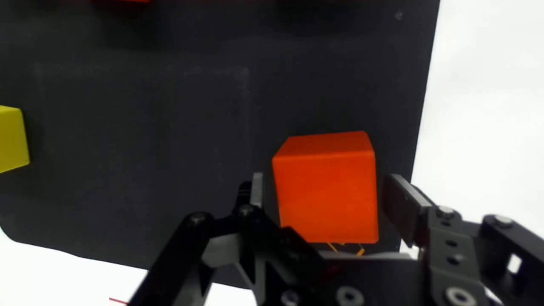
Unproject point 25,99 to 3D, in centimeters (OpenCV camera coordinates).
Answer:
(-20.0, -4.5, 25.3)

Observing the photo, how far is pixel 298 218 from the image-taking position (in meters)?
0.164

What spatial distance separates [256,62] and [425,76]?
0.104 m

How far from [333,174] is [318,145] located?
0.087 feet

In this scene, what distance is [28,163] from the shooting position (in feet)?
0.888

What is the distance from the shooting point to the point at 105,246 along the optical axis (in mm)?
281

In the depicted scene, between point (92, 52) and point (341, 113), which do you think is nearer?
point (341, 113)

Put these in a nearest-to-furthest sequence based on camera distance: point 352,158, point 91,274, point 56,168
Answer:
point 352,158 → point 56,168 → point 91,274

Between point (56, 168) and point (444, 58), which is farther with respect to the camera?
point (56, 168)

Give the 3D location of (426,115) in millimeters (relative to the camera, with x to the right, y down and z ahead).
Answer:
(94, -24, 190)

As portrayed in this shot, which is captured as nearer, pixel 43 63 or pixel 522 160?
pixel 522 160

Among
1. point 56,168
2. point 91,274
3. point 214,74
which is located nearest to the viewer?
point 214,74

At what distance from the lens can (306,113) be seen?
20.5cm

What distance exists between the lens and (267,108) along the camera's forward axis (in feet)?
0.687

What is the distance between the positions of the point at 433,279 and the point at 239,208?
7.1 cm

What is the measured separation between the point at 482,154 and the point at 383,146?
0.058 metres

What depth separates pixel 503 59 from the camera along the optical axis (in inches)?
6.82

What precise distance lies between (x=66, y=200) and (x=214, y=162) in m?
0.151

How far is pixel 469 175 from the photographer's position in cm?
19.5

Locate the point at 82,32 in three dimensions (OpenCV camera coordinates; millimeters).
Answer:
(-136, -87, 224)

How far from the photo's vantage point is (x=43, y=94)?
0.811ft

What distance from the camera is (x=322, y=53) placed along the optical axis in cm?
19.2

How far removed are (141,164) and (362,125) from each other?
169 mm
